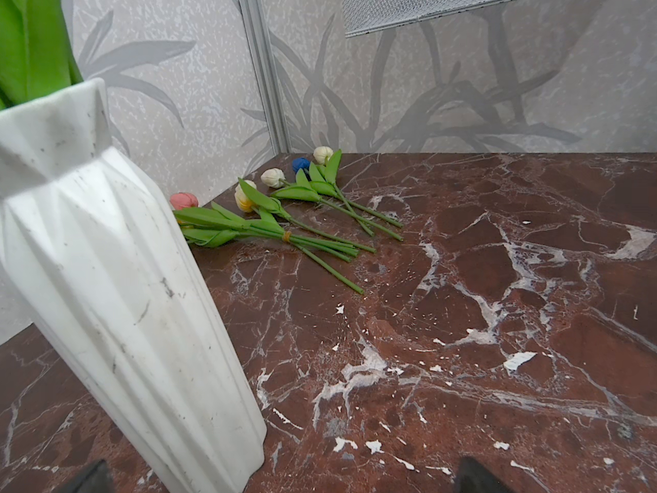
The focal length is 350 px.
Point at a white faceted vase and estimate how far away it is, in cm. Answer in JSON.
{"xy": [92, 252], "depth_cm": 14.4}
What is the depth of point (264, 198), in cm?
56.9
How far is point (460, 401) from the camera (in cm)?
26.0
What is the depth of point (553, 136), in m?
0.554
